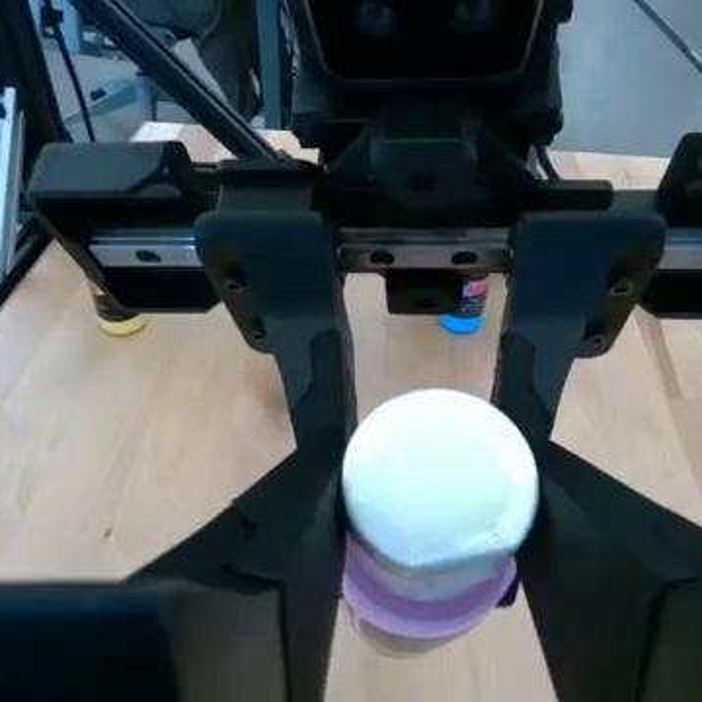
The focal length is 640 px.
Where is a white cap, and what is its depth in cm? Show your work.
Position in the image: (439, 467)
Edges: (343, 492), (534, 465)
Size in pixels = √((534 − 343)² + (492 − 465)²) = 193 px
Physical size ≈ 2.7 cm
Distance = focal length × physical size / size in pixels = 640 × 2.7 / 193 = 9.0 cm
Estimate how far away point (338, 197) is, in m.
0.149
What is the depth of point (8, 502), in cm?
34.2
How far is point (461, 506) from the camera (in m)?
0.084
